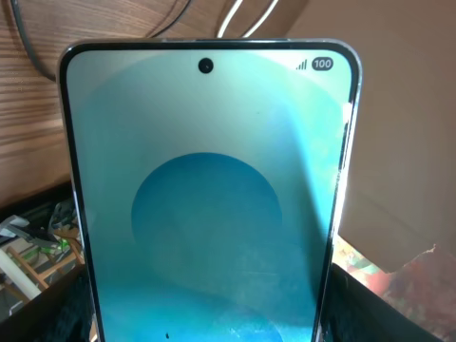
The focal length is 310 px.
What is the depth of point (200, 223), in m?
0.078
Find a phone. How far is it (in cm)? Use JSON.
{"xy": [209, 122], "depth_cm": 7.0}
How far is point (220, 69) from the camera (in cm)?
6.7
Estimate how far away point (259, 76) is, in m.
0.067
